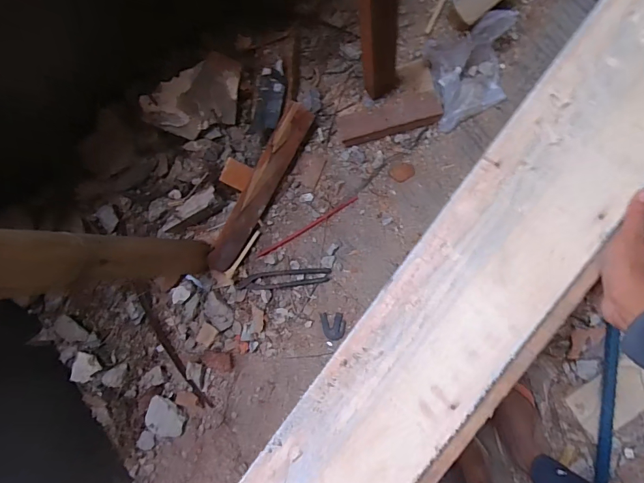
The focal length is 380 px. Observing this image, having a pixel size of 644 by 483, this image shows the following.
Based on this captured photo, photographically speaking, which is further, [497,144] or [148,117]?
[148,117]

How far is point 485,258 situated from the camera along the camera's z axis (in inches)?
16.46

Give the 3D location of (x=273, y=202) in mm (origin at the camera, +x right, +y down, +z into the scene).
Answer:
(-111, -88, 876)

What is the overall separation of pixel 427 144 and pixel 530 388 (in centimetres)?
54.1

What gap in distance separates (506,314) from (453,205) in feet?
0.427

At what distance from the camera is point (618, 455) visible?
75.5 cm

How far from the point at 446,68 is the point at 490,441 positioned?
76.4 centimetres

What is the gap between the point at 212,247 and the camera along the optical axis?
2.800ft

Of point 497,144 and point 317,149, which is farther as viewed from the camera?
point 317,149

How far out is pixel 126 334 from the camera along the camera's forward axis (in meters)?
0.910

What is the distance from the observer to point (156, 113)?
33.36 inches

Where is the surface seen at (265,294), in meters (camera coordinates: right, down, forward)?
(-0.128, 0.119, 0.871)

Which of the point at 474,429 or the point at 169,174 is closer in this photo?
the point at 474,429

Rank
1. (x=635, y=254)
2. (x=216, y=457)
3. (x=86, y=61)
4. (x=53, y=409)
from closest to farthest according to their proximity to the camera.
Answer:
(x=635, y=254) → (x=86, y=61) → (x=216, y=457) → (x=53, y=409)

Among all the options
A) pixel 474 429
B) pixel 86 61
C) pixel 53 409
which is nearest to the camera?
pixel 474 429

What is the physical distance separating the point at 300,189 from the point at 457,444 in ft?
1.965

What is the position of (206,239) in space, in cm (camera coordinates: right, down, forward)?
(-27.6, -0.5, 91.6)

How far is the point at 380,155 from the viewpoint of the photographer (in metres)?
0.840

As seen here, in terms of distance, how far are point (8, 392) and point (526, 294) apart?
1.033m

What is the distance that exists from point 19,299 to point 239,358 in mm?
502

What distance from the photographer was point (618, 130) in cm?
39.7

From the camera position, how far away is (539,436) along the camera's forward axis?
0.778m

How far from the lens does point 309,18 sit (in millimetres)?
856
